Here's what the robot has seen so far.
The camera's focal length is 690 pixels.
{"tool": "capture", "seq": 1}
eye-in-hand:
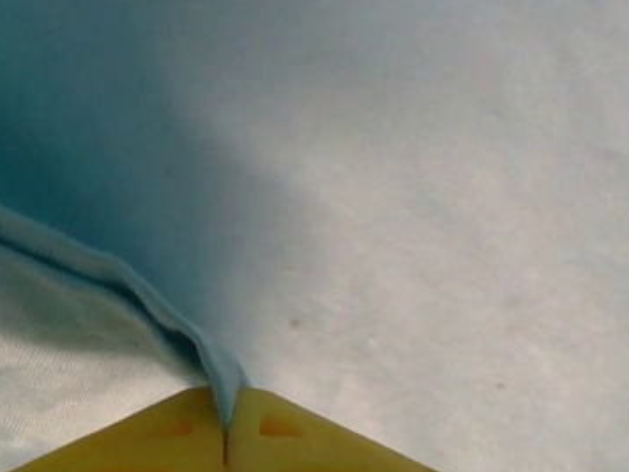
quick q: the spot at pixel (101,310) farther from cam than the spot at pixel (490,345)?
No

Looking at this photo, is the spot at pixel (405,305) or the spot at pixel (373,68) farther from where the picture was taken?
The spot at pixel (405,305)

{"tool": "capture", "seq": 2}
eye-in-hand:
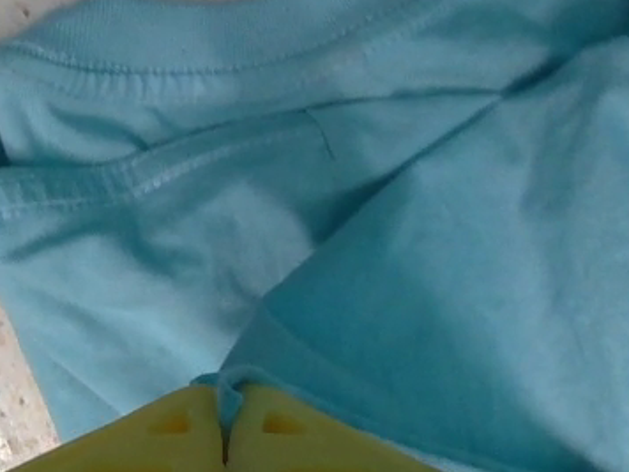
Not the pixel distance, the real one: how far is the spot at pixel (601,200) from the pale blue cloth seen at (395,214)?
About 0.053m

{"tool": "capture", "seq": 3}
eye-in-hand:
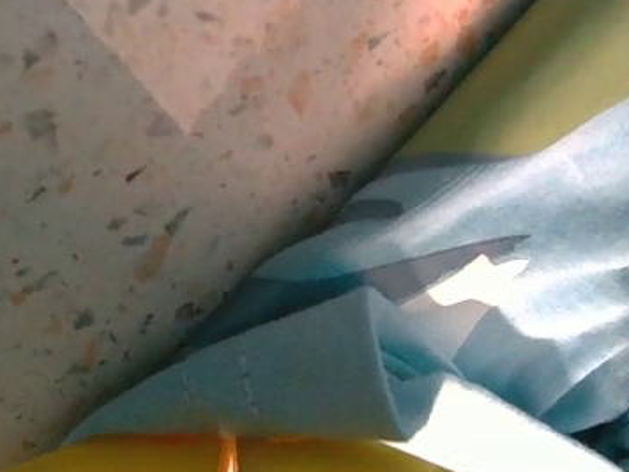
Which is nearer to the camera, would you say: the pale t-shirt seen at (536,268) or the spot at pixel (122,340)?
The spot at pixel (122,340)

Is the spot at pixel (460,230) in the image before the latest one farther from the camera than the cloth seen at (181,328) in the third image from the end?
Yes

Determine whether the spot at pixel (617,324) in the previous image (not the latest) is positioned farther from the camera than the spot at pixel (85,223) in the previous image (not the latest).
Yes

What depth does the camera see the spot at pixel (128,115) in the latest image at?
About 0.058m

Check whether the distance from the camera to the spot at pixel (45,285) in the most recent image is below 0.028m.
No

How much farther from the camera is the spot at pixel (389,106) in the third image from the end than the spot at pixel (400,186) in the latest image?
0.050m

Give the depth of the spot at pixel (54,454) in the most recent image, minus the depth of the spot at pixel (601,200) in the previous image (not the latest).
-0.113m

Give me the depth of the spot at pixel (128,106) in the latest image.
About 0.058m

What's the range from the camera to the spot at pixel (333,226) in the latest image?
About 0.084m

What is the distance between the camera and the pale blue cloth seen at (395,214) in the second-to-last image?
About 0.174m

